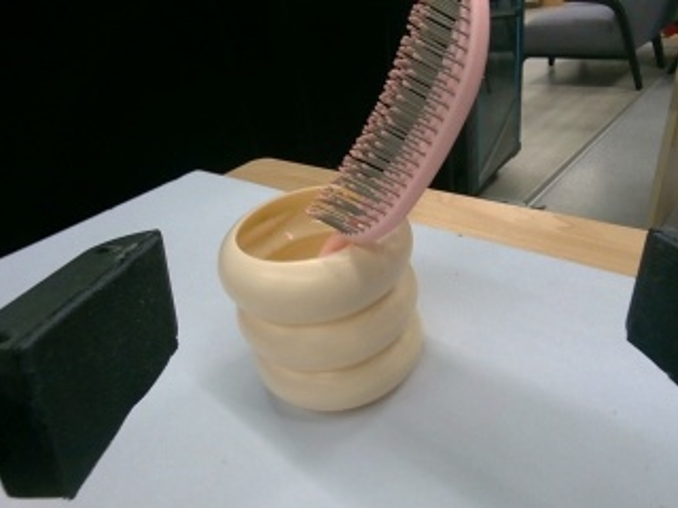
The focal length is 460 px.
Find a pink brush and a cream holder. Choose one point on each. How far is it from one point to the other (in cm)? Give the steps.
Pink brush: at (388, 168), depth ≈ 18.5 cm
Cream holder: at (329, 327), depth ≈ 22.1 cm
Difference across the image ≈ 7.5 cm
Depth difference = 22.1 - 18.5 = 3.6 cm
Total distance = √(difference across the image² + depth difference²) = √(7.5² + 3.6²) = 8.3 cm
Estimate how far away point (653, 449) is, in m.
0.213
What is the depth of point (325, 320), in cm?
21.7
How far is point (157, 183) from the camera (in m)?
1.269
